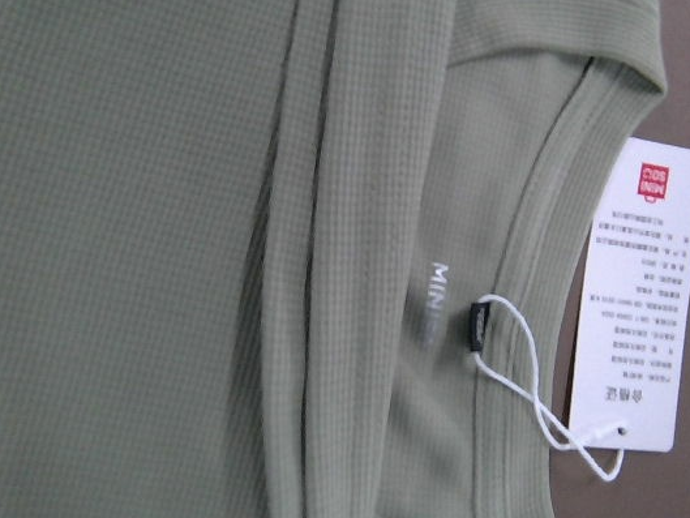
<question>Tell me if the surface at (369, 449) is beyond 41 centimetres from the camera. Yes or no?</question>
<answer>no</answer>
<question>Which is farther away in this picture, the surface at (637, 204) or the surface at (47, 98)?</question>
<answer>the surface at (637, 204)</answer>
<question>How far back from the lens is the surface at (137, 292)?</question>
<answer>16.1 centimetres</answer>
